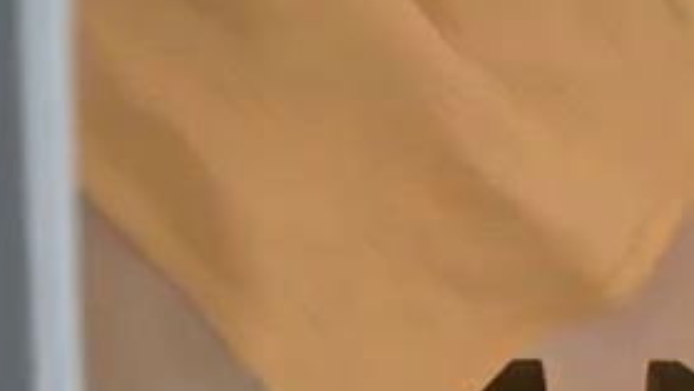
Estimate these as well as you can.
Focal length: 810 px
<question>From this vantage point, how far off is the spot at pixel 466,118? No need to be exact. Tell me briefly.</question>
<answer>I'd say 0.28 metres.</answer>
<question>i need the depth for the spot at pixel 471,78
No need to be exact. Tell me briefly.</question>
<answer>The spot at pixel 471,78 sits about 0.29 metres away.</answer>
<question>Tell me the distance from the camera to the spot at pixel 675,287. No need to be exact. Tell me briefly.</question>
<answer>Its depth is about 0.33 metres.</answer>
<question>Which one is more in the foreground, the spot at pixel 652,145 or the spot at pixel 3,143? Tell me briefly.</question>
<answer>Going with the spot at pixel 3,143.</answer>
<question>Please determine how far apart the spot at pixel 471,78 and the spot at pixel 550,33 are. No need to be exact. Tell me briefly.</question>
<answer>About 0.04 metres apart.</answer>
